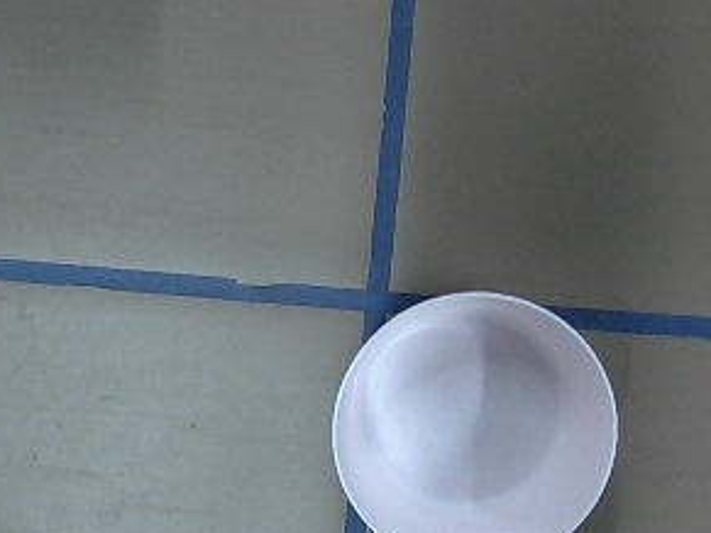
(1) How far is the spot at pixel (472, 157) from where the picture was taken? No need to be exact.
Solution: 51 centimeters.
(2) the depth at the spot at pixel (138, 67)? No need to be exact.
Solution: 50 centimeters.
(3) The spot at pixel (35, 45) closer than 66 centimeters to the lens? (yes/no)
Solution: Yes.
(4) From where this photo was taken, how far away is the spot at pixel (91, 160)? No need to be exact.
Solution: 51 centimeters.
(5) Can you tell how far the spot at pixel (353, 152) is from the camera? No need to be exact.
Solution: 51 centimeters.
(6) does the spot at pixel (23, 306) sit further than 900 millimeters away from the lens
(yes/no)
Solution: No.
